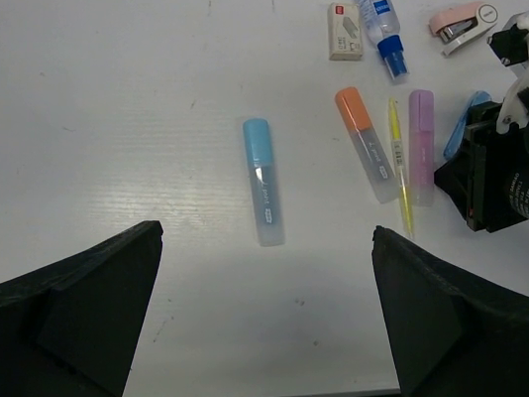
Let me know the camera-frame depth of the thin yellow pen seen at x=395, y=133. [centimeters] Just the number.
39.1

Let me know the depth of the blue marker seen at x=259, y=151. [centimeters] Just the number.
35.7

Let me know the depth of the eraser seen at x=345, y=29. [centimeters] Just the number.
38.5

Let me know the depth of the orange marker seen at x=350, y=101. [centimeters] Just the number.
37.7

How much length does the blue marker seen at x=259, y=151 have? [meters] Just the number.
0.118

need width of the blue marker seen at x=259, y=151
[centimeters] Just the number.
2.3

